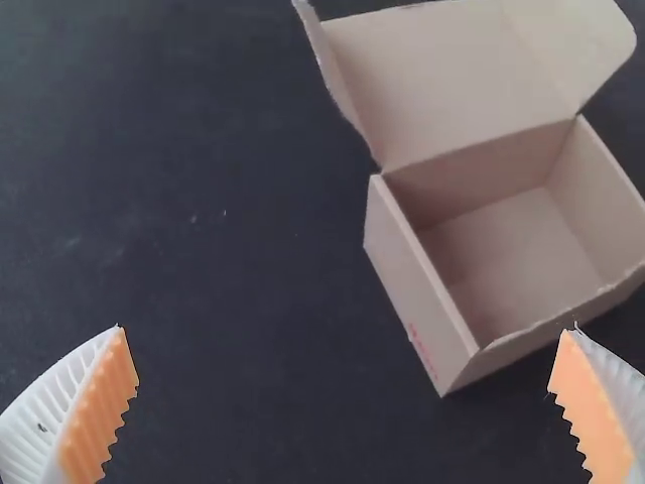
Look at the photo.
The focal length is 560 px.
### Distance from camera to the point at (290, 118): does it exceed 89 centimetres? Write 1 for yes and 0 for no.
0

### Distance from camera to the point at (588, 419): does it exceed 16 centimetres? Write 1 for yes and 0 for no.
0

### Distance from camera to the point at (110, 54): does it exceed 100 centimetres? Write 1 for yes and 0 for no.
0

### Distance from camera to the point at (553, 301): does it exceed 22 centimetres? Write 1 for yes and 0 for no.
1

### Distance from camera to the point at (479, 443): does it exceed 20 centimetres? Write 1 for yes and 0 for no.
1

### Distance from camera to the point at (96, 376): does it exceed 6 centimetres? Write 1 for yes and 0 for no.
1

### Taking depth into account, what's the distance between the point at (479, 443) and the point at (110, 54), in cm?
51.7 centimetres

